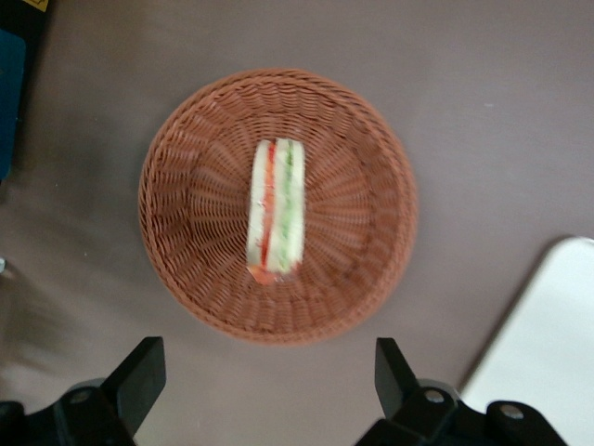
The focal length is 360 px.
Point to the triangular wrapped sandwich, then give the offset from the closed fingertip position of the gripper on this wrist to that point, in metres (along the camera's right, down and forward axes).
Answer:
(277,223), offset (-0.008, -0.056, 0.166)

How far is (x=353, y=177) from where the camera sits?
405 mm

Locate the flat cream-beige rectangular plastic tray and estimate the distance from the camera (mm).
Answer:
(548, 344), 432 mm

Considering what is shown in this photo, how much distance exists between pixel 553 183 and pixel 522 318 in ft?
0.528

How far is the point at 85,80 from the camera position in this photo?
41.9 centimetres

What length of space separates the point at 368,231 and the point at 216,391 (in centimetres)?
30.3

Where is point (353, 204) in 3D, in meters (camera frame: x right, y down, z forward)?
(0.061, -0.026, 0.412)

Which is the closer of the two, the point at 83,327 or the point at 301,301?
the point at 301,301

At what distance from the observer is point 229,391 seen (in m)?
0.490

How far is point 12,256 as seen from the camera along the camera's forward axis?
476mm

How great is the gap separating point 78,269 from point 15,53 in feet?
0.839

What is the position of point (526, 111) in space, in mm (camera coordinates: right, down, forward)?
(244, -126, 384)

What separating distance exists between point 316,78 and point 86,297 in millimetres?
406

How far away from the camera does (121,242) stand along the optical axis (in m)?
0.458

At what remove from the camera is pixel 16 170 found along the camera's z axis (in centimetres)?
44.9

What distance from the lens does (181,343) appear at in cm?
48.1

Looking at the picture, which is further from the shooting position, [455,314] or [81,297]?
[81,297]

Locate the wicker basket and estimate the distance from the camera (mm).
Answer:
(371, 241), 411 mm

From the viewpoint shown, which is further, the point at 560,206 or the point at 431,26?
the point at 560,206

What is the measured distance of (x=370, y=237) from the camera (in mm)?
413
